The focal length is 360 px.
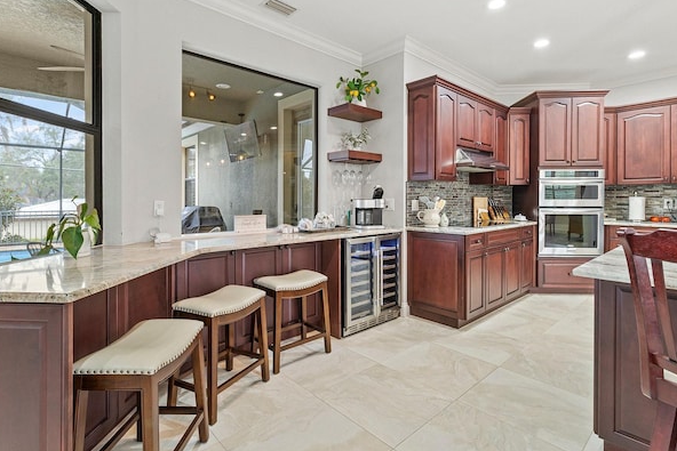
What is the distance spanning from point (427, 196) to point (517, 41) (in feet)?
6.30

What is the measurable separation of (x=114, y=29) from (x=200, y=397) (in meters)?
2.43

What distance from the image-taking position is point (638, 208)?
4.88 m

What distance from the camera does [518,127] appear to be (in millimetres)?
4869

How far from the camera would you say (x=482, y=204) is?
16.1 feet

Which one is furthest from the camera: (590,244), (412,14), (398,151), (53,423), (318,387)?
(590,244)

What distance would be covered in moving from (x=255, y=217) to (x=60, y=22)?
1.90 metres

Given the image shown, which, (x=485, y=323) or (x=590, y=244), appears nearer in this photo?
(x=485, y=323)

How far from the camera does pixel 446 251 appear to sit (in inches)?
141

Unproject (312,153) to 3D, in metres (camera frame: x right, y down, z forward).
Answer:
(-0.29, -0.79, 3.89)

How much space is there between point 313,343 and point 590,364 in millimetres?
2131

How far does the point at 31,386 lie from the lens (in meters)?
1.21

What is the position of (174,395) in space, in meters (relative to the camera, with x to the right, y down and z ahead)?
(-0.97, 1.00, 2.09)

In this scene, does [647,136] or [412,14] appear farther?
[647,136]

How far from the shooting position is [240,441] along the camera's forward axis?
1.83 m

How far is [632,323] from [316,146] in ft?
10.0

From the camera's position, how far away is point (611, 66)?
15.2ft

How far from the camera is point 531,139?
4906mm

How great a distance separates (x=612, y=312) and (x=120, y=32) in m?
3.30

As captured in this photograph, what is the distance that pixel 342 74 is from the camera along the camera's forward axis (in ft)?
13.2

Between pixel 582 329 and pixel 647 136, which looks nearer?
pixel 582 329

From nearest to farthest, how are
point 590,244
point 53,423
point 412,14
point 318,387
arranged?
1. point 53,423
2. point 318,387
3. point 412,14
4. point 590,244

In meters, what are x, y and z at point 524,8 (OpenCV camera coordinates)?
(1.68, -1.96, 3.22)
